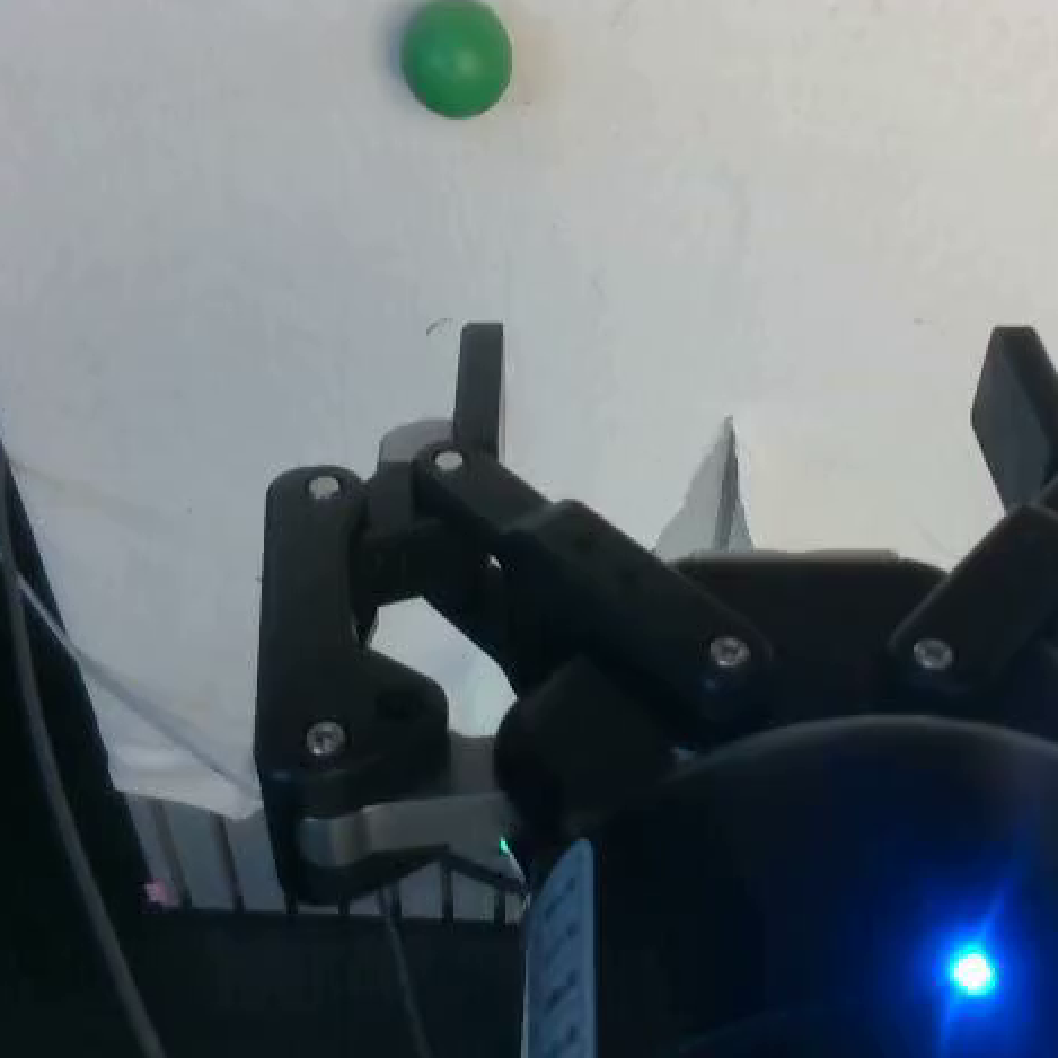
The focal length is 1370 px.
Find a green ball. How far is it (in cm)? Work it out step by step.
Location: (459, 43)
Edges: (402, 57), (510, 57)
Span in the image = 510 - 402 = 108 px
Physical span: about 4.0 cm
Distance = focal length * physical span / span in the image = 1370 * 4.0 / 108 = 50.7 cm
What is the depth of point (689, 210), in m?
0.595
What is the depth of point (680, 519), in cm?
72.9
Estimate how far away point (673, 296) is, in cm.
62.7
